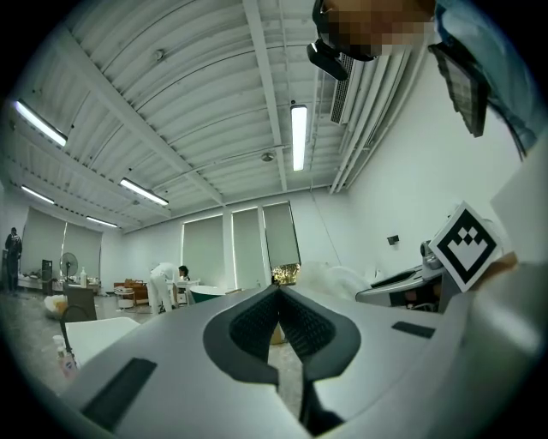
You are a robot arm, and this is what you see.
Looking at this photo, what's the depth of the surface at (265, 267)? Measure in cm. 297.6
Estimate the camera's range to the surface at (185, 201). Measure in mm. 3217
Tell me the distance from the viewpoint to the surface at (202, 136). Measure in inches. 62.5
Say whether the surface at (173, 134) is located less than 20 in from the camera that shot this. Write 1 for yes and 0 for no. 0
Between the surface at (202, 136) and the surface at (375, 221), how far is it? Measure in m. 3.332
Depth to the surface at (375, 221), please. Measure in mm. 2139
